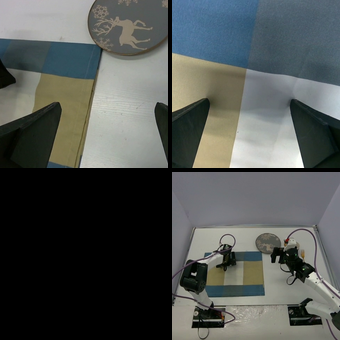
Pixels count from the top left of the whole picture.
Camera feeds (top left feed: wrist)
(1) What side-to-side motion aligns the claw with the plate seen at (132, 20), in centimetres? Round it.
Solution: 6 cm right, more or less.
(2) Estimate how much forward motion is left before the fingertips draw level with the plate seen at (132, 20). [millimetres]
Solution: The plate seen at (132, 20): 287 mm.
